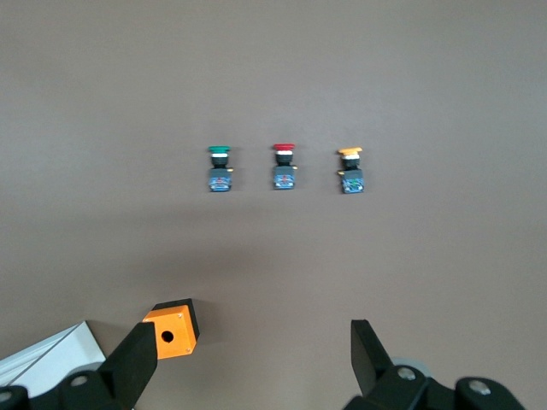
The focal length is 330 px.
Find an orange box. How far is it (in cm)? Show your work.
Location: (173, 318)
Edge pixels: (165, 302), (177, 355)
Size in the image = sqrt((177 - 165)**2 + (355 - 302)**2) = 54 px
Real size ~ 9.8 cm
Distance from the camera = focal length * real size / size in the image = 330 * 9.8 / 54 = 59.9 cm
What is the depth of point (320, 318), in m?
0.63
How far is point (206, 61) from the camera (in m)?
0.57
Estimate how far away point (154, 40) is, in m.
0.56
